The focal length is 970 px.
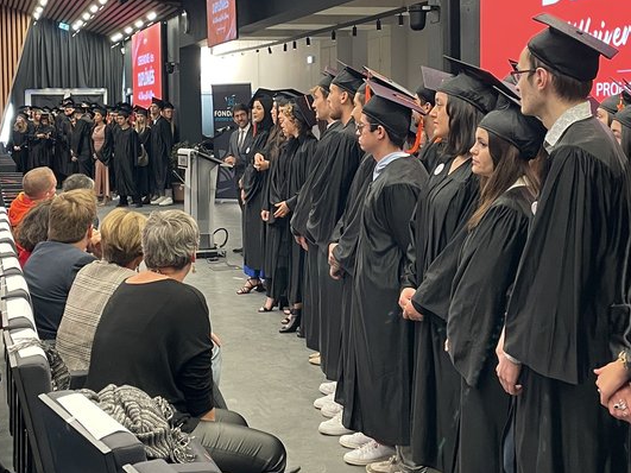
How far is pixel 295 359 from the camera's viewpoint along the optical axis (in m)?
5.54

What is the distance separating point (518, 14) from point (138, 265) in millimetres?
3849

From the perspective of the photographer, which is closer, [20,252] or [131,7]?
[20,252]

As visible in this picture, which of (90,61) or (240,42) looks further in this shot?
(90,61)

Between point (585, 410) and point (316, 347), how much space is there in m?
3.01

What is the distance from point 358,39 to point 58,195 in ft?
36.4

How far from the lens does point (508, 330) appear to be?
274cm

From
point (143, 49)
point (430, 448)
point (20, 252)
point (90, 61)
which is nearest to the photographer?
point (430, 448)

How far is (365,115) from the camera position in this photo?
13.3 ft

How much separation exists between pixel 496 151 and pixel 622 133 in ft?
3.39

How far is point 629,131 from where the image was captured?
3775mm

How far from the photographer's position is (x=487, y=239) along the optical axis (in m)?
2.95

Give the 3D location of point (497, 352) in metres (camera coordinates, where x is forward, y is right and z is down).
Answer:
(2.84, 0.52, 0.33)

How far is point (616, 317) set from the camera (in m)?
2.63

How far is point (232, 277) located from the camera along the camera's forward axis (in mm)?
8186

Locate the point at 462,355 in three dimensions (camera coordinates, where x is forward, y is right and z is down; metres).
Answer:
(3.01, 0.45, 0.36)

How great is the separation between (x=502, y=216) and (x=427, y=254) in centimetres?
59

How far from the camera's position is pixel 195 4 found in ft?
55.3

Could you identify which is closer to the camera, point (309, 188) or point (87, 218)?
point (87, 218)

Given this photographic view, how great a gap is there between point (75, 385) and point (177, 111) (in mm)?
15845

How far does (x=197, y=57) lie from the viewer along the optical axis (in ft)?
60.0

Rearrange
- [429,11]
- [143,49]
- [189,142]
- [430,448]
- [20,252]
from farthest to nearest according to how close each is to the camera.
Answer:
[143,49] → [189,142] → [429,11] → [20,252] → [430,448]

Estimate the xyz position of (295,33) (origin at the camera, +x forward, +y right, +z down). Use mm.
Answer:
(15484, -329, -3276)
